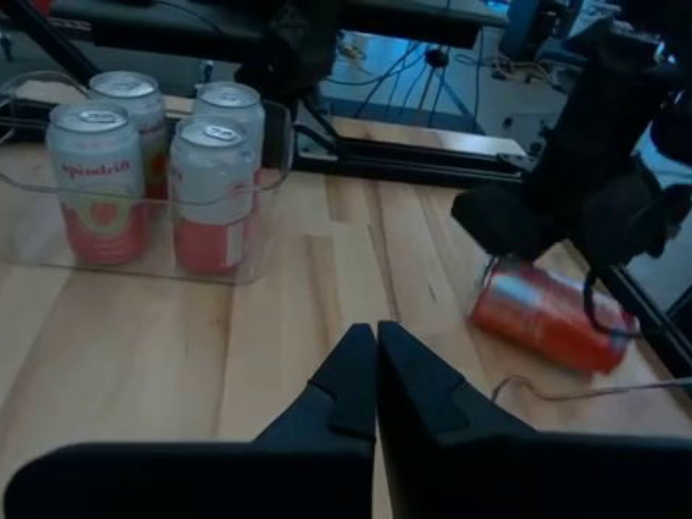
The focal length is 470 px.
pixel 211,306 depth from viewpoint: 386 mm.
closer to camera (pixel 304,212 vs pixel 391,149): Pixel 304,212.
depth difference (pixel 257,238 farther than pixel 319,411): 405 mm.
